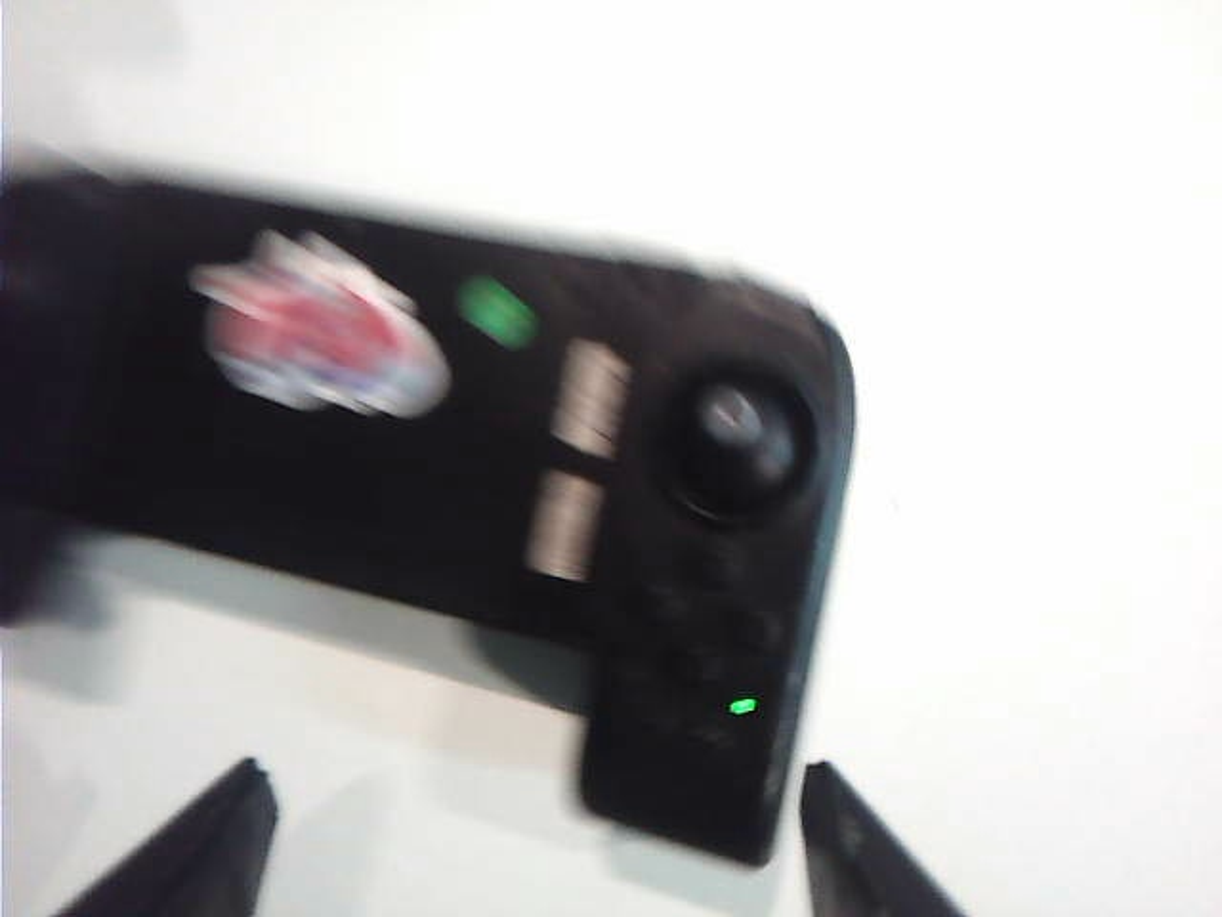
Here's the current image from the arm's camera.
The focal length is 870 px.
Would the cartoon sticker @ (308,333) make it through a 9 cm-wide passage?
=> yes
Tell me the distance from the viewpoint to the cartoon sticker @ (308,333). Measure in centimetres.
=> Seen from the camera, the cartoon sticker @ (308,333) lies at a depth of 19.4 cm.
